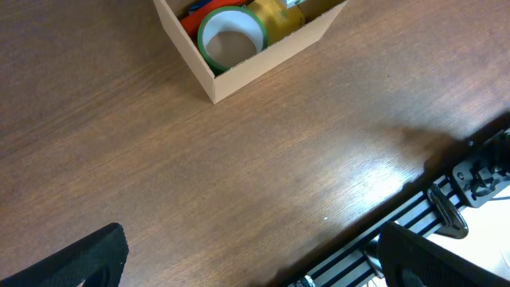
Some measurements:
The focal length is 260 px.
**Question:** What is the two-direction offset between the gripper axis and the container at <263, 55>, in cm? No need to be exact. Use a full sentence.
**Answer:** It's 1 centimeter to the right and 3 centimeters up in the gripper's frame.

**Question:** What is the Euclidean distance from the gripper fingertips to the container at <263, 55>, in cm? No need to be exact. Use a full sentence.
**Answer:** The distance from the fingertips to the container at <263, 55> is 24 centimeters.

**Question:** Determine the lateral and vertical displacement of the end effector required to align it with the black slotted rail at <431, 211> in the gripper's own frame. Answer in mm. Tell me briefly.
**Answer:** Go 261 millimeters to the right and 186 millimeters down.

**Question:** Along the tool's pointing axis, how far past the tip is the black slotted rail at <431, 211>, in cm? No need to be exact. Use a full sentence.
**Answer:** The forward offset of the black slotted rail at <431, 211> from the gripper's fingertips along the gripper's axis is 23 centimeters.

